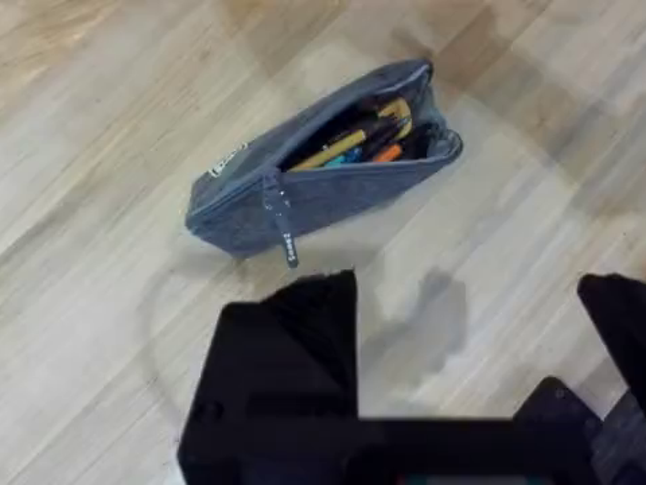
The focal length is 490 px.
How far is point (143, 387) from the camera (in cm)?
41.4
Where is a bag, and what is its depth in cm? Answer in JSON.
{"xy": [259, 204], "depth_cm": 36.5}
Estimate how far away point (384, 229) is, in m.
0.454
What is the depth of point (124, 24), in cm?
43.4
